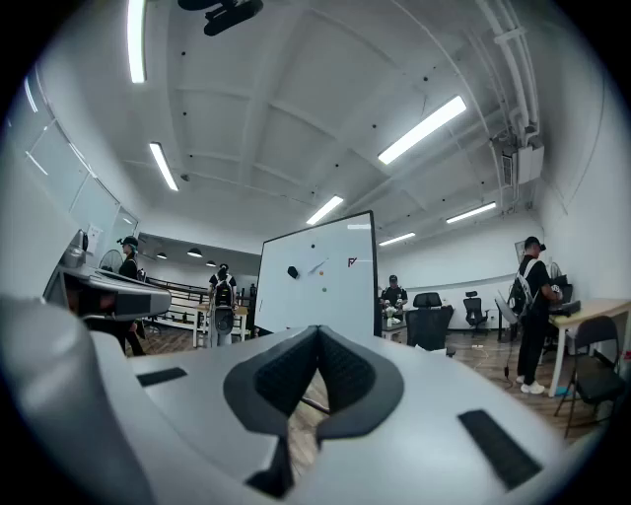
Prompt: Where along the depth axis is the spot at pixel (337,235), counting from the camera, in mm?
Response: 1059 millimetres.

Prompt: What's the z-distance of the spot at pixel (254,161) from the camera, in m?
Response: 3.048 metres.

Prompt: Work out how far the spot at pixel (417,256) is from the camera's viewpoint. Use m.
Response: 4.641 metres.

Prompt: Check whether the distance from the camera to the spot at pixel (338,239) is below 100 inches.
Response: Yes.

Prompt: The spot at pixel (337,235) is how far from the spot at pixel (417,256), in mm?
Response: 4905 millimetres.

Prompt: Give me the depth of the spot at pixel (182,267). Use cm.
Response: 438.3 centimetres.

